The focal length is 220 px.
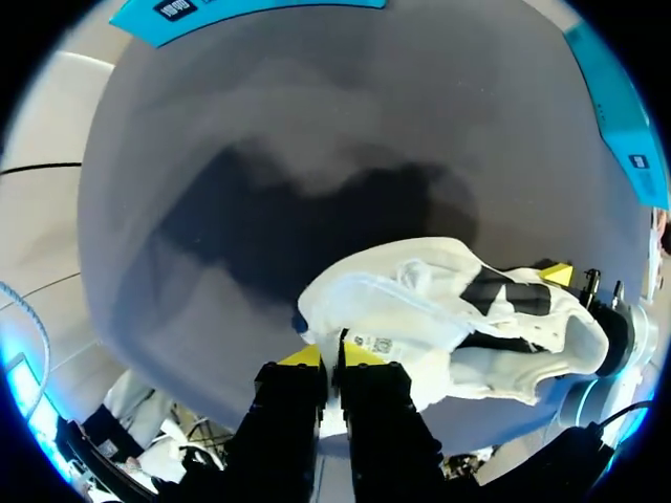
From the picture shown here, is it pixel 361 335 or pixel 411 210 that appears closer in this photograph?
pixel 361 335

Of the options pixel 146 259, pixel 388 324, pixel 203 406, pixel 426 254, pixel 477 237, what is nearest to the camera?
pixel 388 324

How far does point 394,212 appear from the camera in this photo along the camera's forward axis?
0.176m

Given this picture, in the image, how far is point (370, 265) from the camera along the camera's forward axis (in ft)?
0.465

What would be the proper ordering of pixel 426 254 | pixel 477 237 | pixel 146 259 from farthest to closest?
1. pixel 146 259
2. pixel 477 237
3. pixel 426 254

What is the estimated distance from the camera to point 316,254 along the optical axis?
19.0 centimetres

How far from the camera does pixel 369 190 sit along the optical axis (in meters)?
0.175

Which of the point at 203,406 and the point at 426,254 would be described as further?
the point at 203,406

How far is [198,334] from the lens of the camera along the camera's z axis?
22.5cm

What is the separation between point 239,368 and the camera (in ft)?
0.746

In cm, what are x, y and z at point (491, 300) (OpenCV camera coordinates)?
(10.6, 2.9, 12.1)

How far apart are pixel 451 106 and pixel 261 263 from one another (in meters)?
0.233

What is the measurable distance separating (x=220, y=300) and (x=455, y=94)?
0.315m

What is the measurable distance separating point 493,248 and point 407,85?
17.3 centimetres

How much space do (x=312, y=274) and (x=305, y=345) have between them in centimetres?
7.6

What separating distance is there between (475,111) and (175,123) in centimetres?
32.2

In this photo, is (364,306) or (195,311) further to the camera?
(195,311)

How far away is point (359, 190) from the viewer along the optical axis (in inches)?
6.91

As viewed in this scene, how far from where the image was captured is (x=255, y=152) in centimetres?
17.6

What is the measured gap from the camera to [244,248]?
0.642 ft

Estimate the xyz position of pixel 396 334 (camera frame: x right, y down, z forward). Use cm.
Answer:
(3.5, 4.3, 11.4)

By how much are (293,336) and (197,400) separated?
0.828 ft

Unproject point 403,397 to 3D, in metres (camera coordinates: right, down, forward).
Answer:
(0.026, 0.053, 0.068)
